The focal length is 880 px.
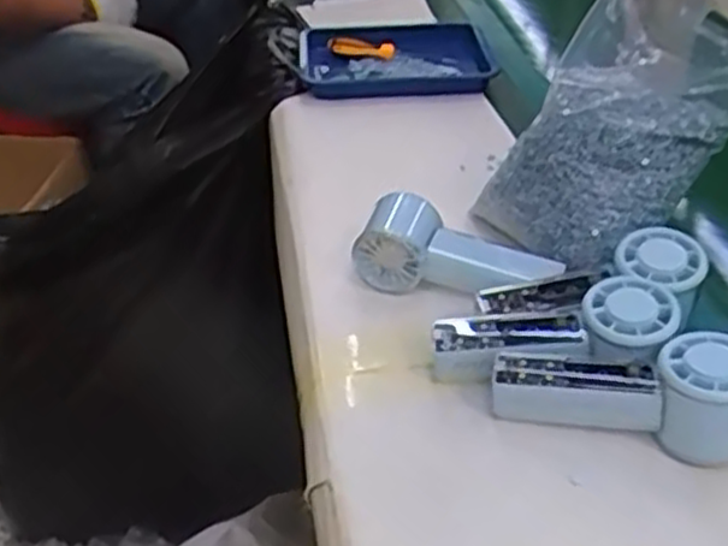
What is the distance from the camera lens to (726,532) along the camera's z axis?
0.48m

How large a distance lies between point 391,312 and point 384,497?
0.551 ft

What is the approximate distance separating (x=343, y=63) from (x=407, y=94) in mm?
80

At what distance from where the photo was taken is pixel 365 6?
3.512 ft

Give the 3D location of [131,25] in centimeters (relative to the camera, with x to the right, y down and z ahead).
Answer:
(-36.8, -39.2, 137.8)

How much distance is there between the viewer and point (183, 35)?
1.52 meters

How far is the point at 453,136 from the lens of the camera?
820mm

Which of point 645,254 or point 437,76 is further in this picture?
point 437,76

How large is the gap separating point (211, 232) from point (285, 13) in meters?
0.27

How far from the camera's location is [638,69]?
1.938ft

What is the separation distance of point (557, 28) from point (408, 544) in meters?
1.98

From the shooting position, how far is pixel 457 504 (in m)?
0.49

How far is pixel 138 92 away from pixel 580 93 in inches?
34.91

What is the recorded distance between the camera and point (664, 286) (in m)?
0.55

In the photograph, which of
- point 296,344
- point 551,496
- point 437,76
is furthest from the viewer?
point 437,76

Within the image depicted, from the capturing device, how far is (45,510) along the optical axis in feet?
3.88

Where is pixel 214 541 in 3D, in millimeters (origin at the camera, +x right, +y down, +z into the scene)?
(-193, 349, 1130)

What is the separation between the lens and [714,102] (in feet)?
1.91

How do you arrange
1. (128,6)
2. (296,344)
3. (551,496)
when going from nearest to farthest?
(551,496)
(296,344)
(128,6)

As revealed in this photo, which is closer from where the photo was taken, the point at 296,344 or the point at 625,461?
the point at 625,461

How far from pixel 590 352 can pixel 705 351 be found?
64 mm

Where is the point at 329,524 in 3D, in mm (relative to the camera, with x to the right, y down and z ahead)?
(-20, 142, 493)

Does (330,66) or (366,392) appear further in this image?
(330,66)
